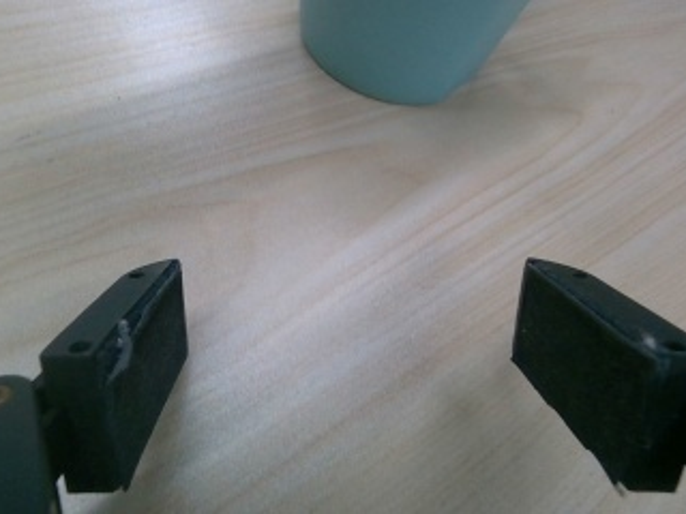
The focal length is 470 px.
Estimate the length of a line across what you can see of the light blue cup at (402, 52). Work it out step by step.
Actual size ≈ 6.0 cm
Edges: (309, 52), (489, 52)
Size in pixels = 489 − 309 = 180 px
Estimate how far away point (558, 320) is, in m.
0.083
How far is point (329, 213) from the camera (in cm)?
13.5
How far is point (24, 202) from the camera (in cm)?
12.1
